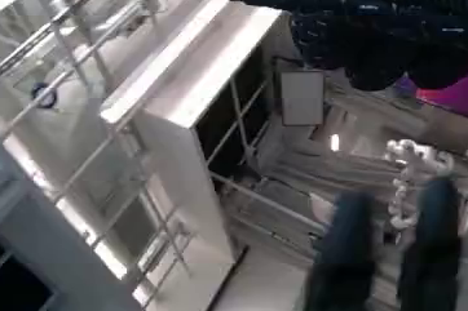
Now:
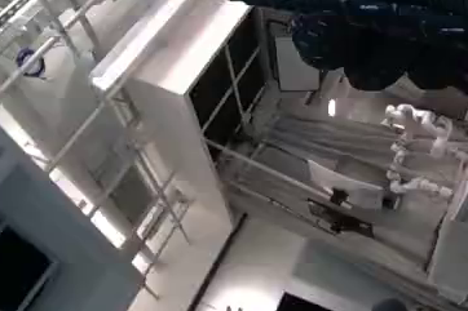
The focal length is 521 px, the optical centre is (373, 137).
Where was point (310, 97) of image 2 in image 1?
[314, 132]
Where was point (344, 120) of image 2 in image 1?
[347, 155]
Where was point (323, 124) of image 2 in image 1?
[326, 159]
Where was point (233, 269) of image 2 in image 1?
[233, 303]
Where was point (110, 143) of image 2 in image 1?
[116, 175]
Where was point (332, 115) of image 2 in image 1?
[335, 150]
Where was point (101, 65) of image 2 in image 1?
[111, 97]
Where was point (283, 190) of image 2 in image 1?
[285, 223]
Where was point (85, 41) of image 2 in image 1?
[97, 75]
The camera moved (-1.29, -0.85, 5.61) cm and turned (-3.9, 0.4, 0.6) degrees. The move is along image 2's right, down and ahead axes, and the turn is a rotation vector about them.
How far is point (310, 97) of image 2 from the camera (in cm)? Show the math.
Same point in image 1: (314, 132)
Lens distortion: small
Without the rotation = (314, 132) rotated by (3.9, -0.4, -0.6) degrees = (310, 97)
Shift in x = 310 − 310 = 0 px, too small to triangulate
Depth ≈ 504.7 cm
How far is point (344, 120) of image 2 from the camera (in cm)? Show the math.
Same point in image 1: (347, 155)
Lens distortion: small
Without the rotation = (347, 155) rotated by (3.9, -0.4, -0.6) degrees = (343, 120)
Shift in x = 343 − 344 = -1 px, too small to triangulate
Depth ≈ 483.5 cm
